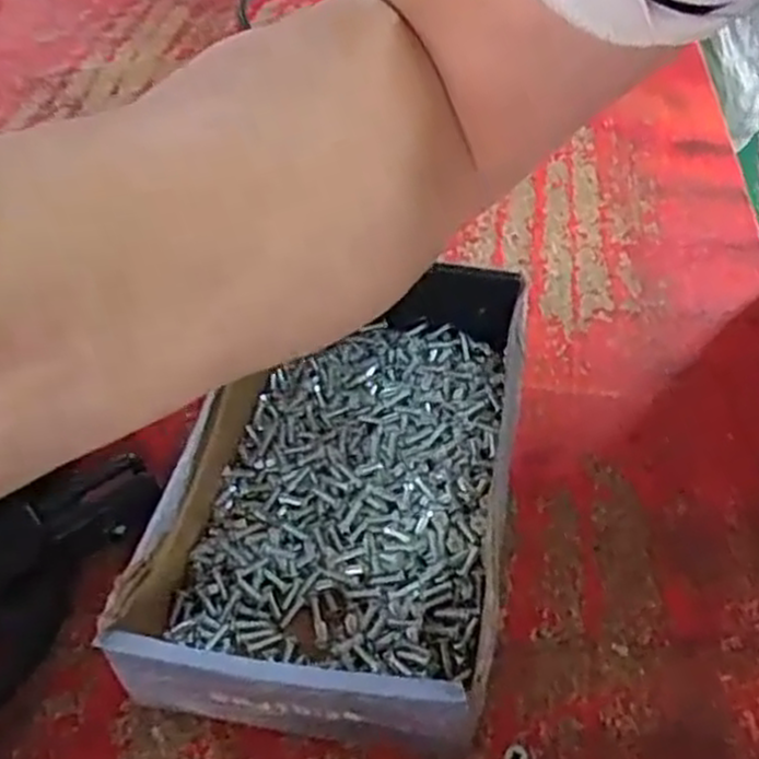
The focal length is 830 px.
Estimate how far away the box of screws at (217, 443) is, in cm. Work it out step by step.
Edges: (438, 263), (435, 752)
True size ≈ 20.0 cm
Size in pixels = √((438 - 435)² + (752 - 263)²) = 489 px
Distance = focal length × true size / size in pixels = 830 × 20.0 / 489 = 33.9 cm
